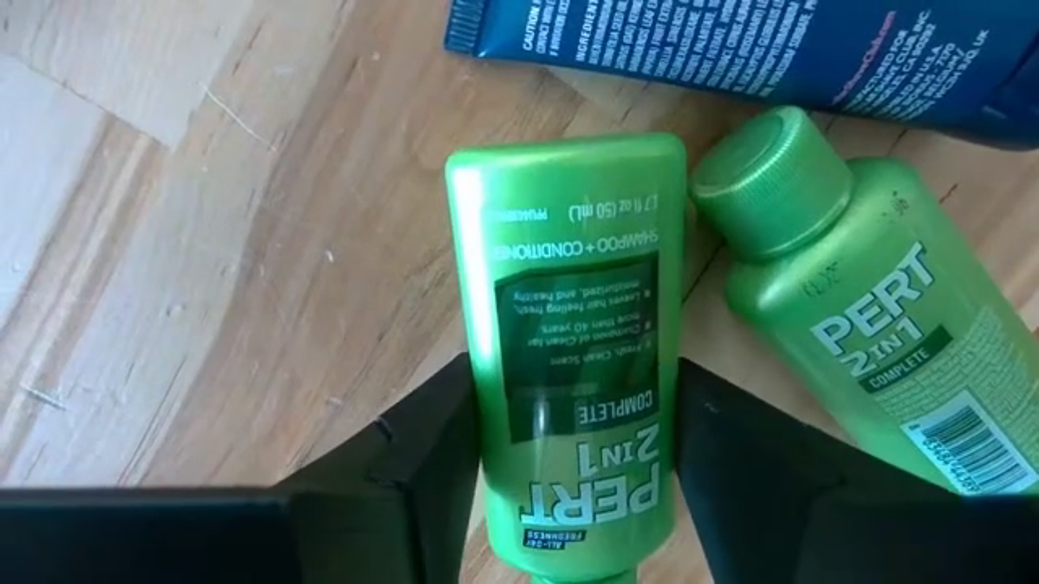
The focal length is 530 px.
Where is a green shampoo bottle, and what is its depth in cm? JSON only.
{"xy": [560, 326], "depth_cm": 7.6}
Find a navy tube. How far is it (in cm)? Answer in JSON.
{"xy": [731, 49], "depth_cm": 7.4}
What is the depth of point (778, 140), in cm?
7.6
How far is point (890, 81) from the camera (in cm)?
7.4
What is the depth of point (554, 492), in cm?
8.4
